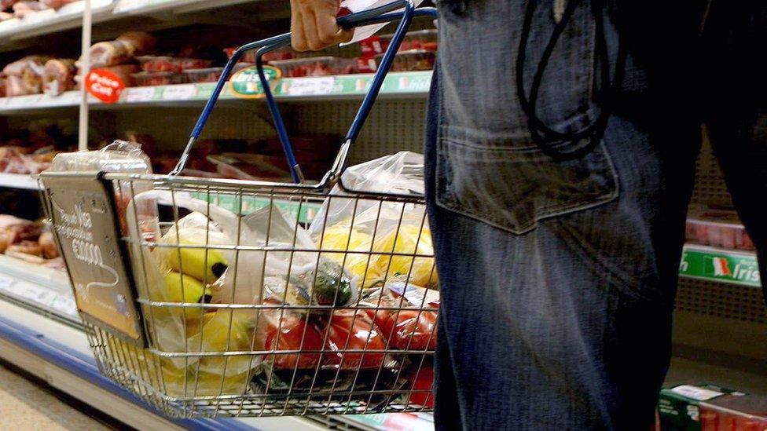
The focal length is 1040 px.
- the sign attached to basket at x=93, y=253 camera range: 1079 millimetres.
